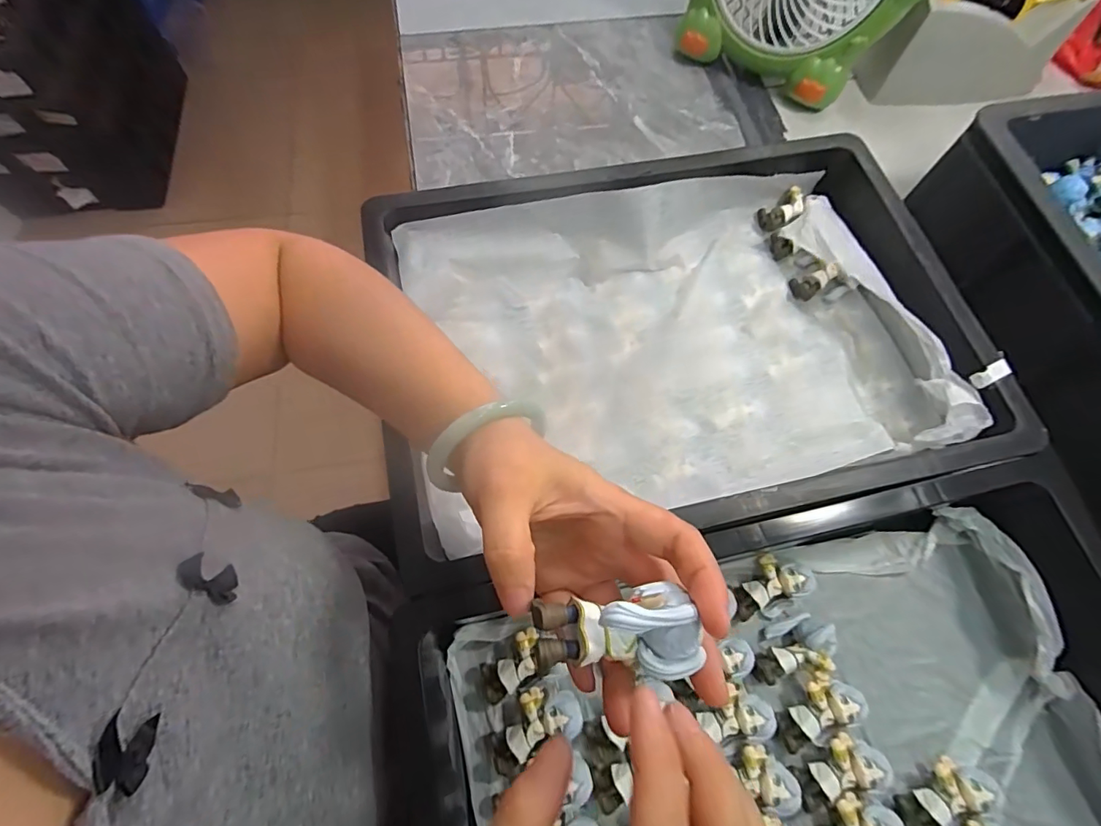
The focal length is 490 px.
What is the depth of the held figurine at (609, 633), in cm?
17.1
